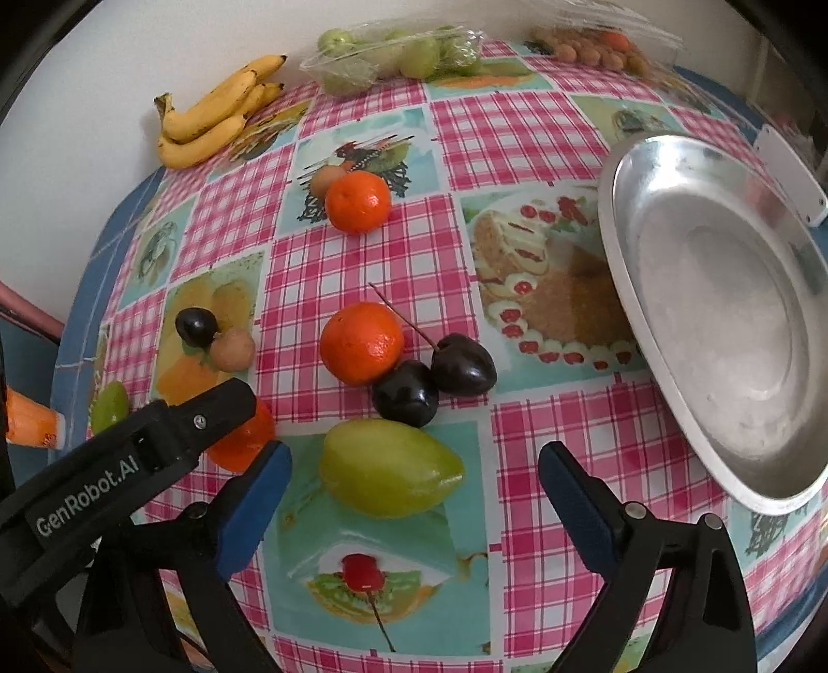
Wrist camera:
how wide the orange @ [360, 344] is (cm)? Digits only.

3.6

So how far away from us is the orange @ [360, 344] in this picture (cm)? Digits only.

12.2

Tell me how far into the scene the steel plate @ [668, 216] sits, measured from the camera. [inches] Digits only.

5.2

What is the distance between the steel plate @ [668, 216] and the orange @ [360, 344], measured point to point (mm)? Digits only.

195

